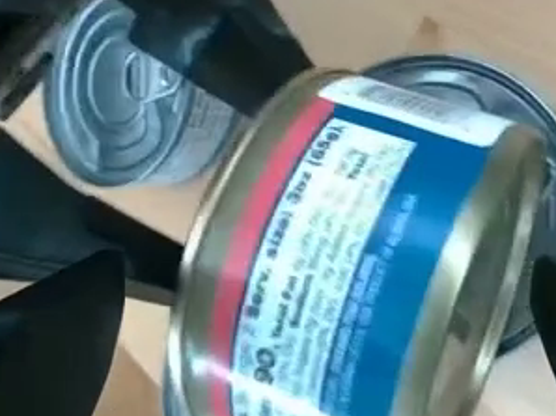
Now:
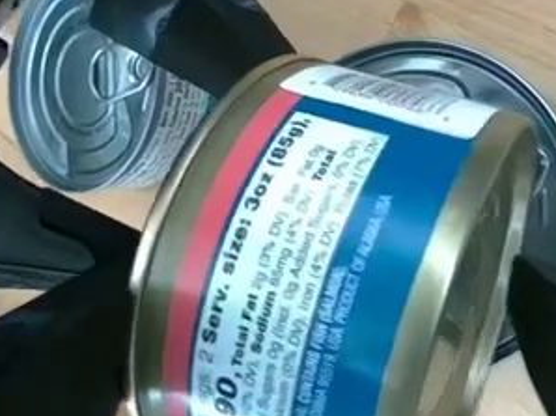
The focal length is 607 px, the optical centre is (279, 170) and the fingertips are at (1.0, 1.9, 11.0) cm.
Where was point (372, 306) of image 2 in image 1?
[397, 291]
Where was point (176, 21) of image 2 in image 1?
[212, 43]
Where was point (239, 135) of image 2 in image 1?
[282, 137]
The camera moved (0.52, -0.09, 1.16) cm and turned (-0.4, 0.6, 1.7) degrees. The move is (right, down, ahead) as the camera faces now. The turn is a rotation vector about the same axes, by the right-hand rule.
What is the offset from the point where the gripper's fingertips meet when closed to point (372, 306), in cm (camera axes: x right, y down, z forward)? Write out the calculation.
Match in image 1: (397, 291)
Lens distortion: small
Corrected for the turn = (397, 291) rotated by (0.4, -0.6, -1.7) degrees = (394, 283)
Disparity in y = 283 - 306 = -23 px
Pixels from centre = 283 - 170 = 113 px
Depth = (focal length * move down - pixels from centre * move ahead) / disparity = (607 * (-0.09) - 113 * 1.16) / (-23) = (-54.63 - 131.08) / (-23) = -185.71 / (-23) = 8.1 cm
Right of the camera = (x - centre x) * depth / focal length = (372 - 279) * 8.1 / 607 = 1.2 cm
Down from the camera = (y - centre y) * depth / focal length = (306 - 170) * 8.1 / 607 = 1.8 cm
Offset = (right, down, depth) - fingertips = (1.2, 1.8, 8.1) - (1.0, 1.9, 11.0) = (0.2, -0.1, -2.9) cm
Between the fingers? maybe
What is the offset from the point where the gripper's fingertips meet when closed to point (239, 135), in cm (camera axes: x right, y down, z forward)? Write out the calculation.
Match in image 1: (282, 137)
Lens distortion: small
Corrected for the turn = (282, 137) rotated by (0.4, -0.6, -1.7) degrees = (275, 133)
Disparity in x = 275 - 239 = 36 px
Pixels from centre = 275 - 279 = -4 px
Depth = (focal length * move right - pixels from centre * move ahead) / disparity = (607 * 0.52 - (-4) * 1.16) / 36 = (315.64 - (-4.64)) / 36 = 320.28 / 36 = 8.9 cm
Right of the camera = (x - centre x) * depth / focal length = (239 - 279) * 8.9 / 607 = -0.6 cm
Down from the camera = (y - centre y) * depth / focal length = (135 - 170) * 8.9 / 607 = -0.5 cm
Offset = (right, down, depth) - fingertips = (-0.6, -0.5, 8.9) - (1.0, 1.9, 11.0) = (-1.6, -2.4, -2.1) cm
Between the fingers? no
